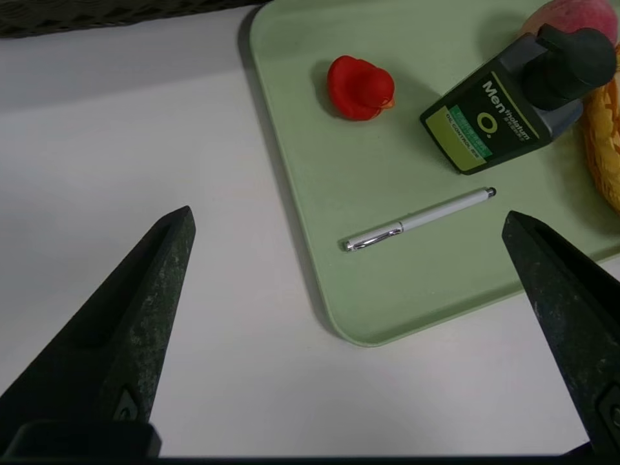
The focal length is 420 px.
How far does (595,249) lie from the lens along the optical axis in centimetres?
36.5

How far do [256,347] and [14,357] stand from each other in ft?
0.495

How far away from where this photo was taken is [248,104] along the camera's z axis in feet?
1.022

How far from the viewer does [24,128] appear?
276mm

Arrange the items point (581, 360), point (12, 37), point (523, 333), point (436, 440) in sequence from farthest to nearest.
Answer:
point (523, 333) → point (436, 440) → point (12, 37) → point (581, 360)

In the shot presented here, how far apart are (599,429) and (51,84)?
33.8 cm

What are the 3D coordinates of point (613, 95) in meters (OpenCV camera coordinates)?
(0.248, -0.112, 0.334)

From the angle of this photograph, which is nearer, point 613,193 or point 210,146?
point 210,146

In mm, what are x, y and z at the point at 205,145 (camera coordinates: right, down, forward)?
(-75, -62, 301)

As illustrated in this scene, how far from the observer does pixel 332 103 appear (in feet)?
1.064

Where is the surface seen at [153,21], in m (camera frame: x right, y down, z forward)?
(-0.114, -0.153, 0.303)

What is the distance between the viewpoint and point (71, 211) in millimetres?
277

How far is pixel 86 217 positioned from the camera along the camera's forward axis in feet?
0.913

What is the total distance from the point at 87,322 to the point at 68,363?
0.011 meters

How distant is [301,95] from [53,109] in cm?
17.2

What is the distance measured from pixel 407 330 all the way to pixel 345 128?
163 mm

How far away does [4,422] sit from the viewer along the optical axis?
2.39 inches

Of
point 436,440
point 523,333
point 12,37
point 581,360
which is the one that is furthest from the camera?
point 523,333

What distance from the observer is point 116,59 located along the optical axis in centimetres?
29.4

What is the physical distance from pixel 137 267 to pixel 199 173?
0.703 ft

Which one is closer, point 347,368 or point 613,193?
point 347,368

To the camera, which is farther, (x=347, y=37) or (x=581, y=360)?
(x=347, y=37)

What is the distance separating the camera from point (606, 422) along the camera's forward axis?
0.078 meters
